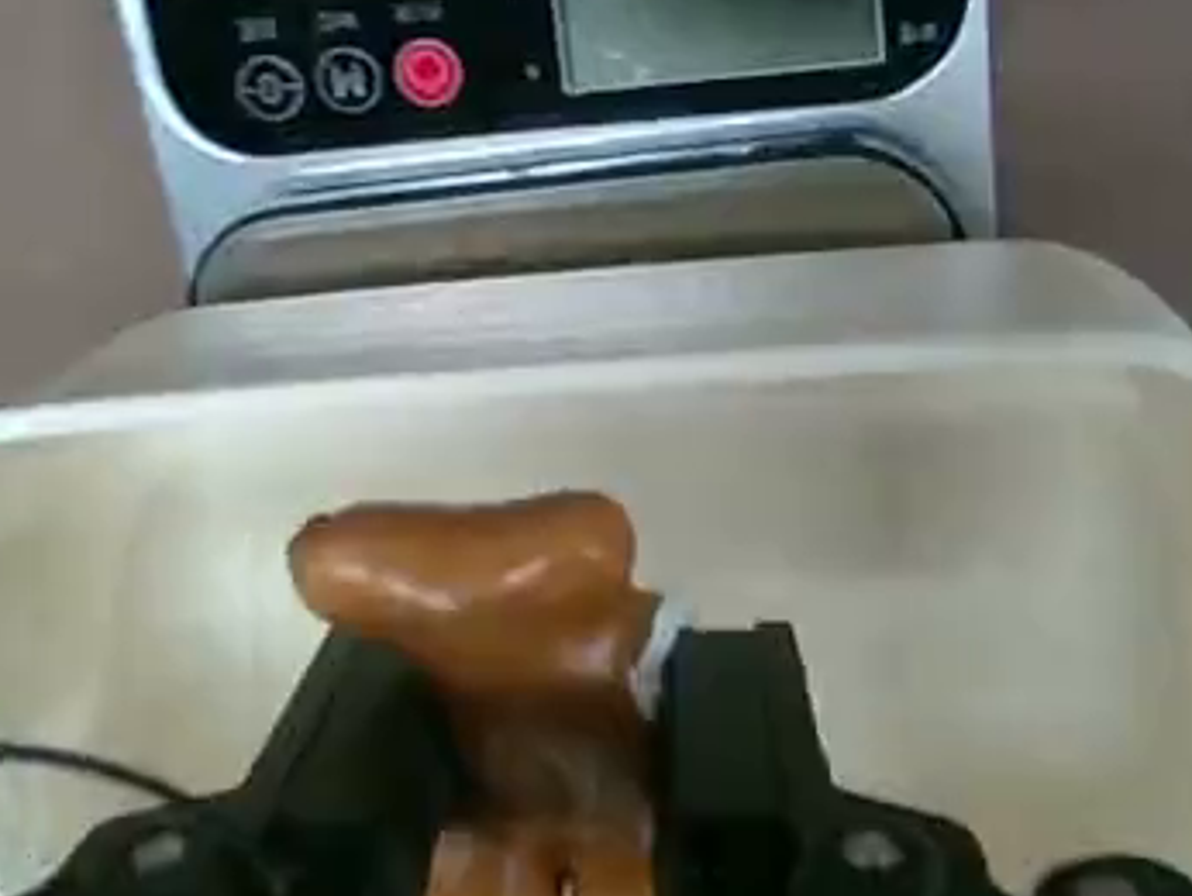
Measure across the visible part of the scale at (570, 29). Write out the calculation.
Physical size ~ 14.7 cm
Edge pixels: (133, 75), (985, 3)
Size in pixels = sqrt((985 - 133)**2 + (75 - 3)**2) = 855 px
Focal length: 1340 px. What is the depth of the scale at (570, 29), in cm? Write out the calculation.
Distance = focal length * physical size / size in pixels = 1340 * 14.7 / 855 = 23.0 cm
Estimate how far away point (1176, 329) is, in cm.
16.3
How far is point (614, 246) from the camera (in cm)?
23.8
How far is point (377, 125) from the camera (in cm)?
23.4
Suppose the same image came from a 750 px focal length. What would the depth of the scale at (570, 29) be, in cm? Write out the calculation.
Distance = focal length * physical size / size in pixels = 750 * 14.7 / 855 = 12.9 cm
